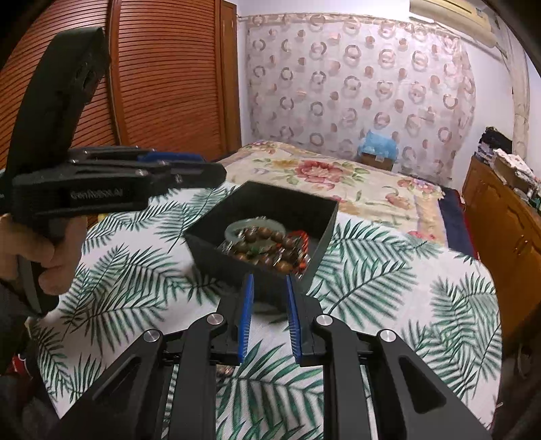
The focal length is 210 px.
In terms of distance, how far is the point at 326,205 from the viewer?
239 millimetres

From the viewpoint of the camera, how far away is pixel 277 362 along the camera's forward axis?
15.0 centimetres

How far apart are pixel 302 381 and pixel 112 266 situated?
0.282m

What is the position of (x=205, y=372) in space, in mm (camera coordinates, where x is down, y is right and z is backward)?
(44, -20, -50)

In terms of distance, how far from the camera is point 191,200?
1.184 ft

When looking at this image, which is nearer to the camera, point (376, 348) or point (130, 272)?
point (376, 348)

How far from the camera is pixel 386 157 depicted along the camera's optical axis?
5.094 feet

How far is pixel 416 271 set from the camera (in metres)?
0.210

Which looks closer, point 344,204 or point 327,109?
point 344,204

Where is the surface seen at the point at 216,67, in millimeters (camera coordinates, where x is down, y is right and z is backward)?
(-991, -325, -975)

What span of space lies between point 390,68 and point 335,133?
0.901 meters

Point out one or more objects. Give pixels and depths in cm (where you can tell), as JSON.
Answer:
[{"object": "brown bead bracelet", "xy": [267, 244]}, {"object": "pale green bangle", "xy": [233, 229]}, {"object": "black box", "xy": [314, 216], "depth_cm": 25.2}, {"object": "leaf-print cloth", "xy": [389, 287], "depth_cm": 19.9}]

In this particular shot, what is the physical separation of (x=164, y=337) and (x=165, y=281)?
17.8cm

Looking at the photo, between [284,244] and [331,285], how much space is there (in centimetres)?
6.8

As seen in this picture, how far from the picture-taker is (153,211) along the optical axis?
34.0 centimetres

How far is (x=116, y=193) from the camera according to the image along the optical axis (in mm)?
75

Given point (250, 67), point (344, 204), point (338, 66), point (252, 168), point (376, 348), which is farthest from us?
point (250, 67)

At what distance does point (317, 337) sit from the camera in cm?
7.1
